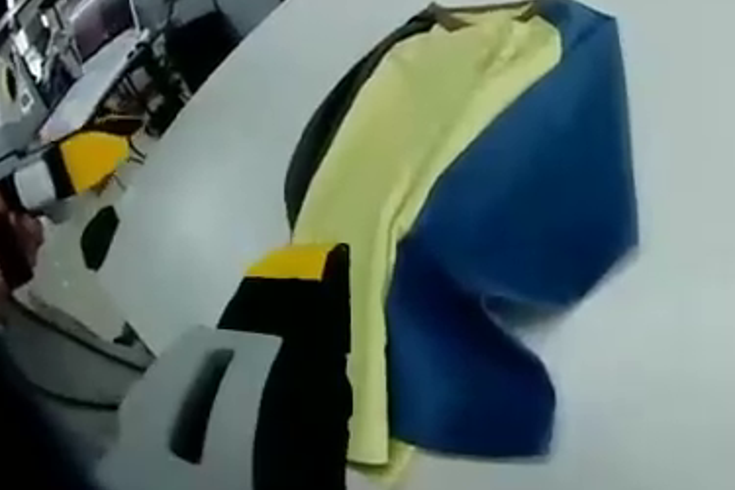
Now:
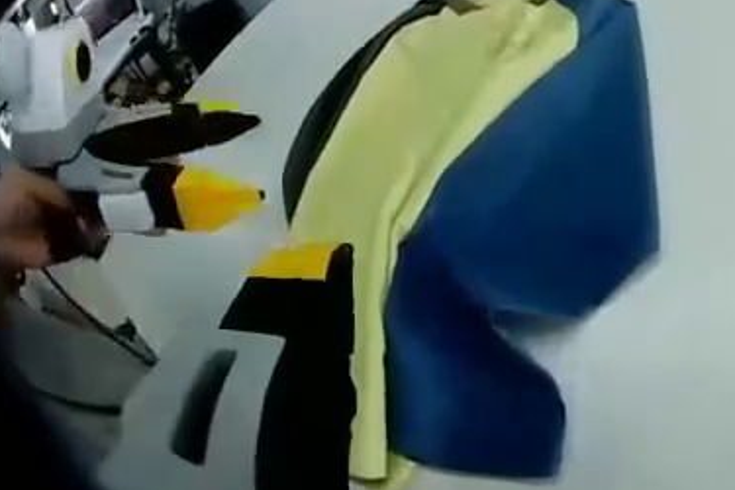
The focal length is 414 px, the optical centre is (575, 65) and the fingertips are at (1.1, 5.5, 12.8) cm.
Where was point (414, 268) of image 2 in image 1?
[412, 265]
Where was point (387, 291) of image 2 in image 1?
[387, 288]
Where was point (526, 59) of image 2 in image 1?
[513, 73]
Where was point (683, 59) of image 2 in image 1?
[660, 71]
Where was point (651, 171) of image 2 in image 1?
[630, 176]
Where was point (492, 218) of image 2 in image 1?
[485, 219]
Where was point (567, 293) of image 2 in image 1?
[554, 284]
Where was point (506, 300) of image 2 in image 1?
[498, 288]
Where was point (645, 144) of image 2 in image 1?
[625, 150]
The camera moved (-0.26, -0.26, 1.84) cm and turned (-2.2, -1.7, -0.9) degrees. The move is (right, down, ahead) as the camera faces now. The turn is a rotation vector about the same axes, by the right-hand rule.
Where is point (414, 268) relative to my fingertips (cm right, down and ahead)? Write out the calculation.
Same point in image 1: (412, 265)
Lens distortion: noticeable, but triangulation still works here
Corrected for the turn = (412, 265) rotated by (2.2, 1.7, 0.9) degrees = (426, 241)
Parallax in y = 241 - 268 = -27 px
Pixels from centre = 241 - 65 = 176 px
Depth = (focal length * move down - pixels from centre * move ahead) / parallax = (414 * (-0.26) - 176 * 1.84) / (-27) = (-107.64 - 323.84) / (-27) = -431.48 / (-27) = 16.0 cm
Right of the camera ~ -7.2 cm
Down from the camera ~ 9.1 cm
Offset = (right, down, depth) - fingertips = (-7.2, 9.1, 16.0) - (1.1, 5.5, 12.8) = (-8.3, 3.6, 3.2) cm
If I closed now, would that point be between the fingertips? no
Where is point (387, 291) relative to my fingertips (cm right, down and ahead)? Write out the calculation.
Same point in image 1: (387, 288)
Lens distortion: noticeable, but triangulation still works here
Corrected for the turn = (387, 288) rotated by (2.2, 1.7, 0.9) degrees = (402, 262)
Parallax in y = 262 - 291 = -29 px
Pixels from centre = 262 - 65 = 197 px
Depth = (focal length * move down - pixels from centre * move ahead) / parallax = (414 * (-0.26) - 197 * 1.84) / (-29) = (-107.64 - 362.48) / (-29) = -470.12 / (-29) = 16.2 cm
Right of the camera ~ -9.0 cm
Down from the camera ~ 10.8 cm
Offset = (right, down, depth) - fingertips = (-9.0, 10.8, 16.2) - (1.1, 5.5, 12.8) = (-10.1, 5.3, 3.4) cm
If I closed now, would that point be between the fingertips? no
